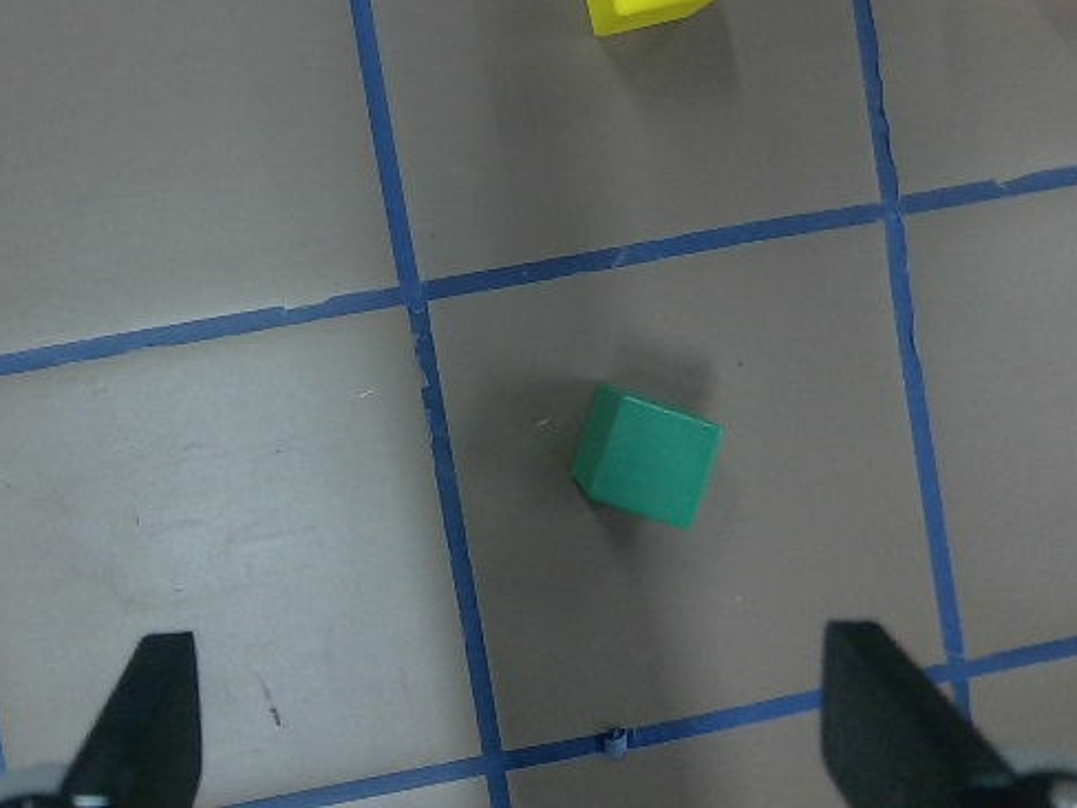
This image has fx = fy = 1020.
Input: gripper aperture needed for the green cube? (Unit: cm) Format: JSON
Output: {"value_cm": 5.8}
